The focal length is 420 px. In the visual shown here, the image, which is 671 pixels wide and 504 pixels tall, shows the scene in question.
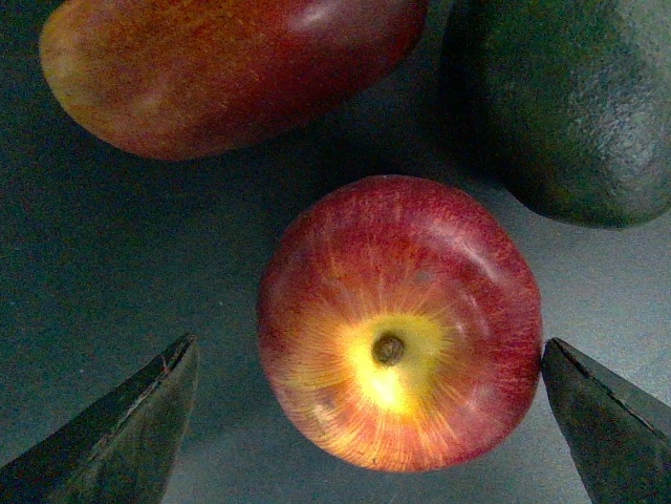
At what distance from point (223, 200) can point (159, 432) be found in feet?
0.30

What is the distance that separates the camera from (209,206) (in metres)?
0.15

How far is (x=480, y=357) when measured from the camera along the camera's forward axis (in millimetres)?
89

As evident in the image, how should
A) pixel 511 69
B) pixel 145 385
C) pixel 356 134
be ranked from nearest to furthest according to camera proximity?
pixel 145 385
pixel 511 69
pixel 356 134

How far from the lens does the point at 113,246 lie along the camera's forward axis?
15.6cm

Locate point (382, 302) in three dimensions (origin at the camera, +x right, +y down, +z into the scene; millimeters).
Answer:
(10, 10, 88)

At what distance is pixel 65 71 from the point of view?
0.10m

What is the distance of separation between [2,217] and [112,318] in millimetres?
55

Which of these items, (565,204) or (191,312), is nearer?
(565,204)

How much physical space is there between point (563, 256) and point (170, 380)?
0.13 m

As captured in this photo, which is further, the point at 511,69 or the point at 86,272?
the point at 86,272

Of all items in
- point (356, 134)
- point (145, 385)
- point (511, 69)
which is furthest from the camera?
point (356, 134)

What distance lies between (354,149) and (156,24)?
0.07m

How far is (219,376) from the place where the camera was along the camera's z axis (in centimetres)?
16.1

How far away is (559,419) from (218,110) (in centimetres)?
10.6

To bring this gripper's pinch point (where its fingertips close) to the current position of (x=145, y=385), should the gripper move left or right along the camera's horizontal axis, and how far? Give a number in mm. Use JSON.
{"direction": "left", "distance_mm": 44}

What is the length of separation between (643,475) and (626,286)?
93 mm

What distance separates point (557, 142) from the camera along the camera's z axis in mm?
99

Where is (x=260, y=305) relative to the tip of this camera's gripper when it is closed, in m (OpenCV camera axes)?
(-0.026, -0.011, 0.002)

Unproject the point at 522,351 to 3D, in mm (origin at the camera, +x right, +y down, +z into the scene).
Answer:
(42, 21, 92)

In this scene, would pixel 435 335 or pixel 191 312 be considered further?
pixel 191 312

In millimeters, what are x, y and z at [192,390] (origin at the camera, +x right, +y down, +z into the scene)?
(-33, 31, 95)

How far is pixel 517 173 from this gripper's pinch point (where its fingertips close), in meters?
0.06

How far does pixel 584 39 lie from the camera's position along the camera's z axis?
0.298 ft

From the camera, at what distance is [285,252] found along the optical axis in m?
0.10

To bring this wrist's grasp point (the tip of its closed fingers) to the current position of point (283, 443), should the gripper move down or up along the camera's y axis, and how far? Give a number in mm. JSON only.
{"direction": "down", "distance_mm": 50}

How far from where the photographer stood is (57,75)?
0.10 meters
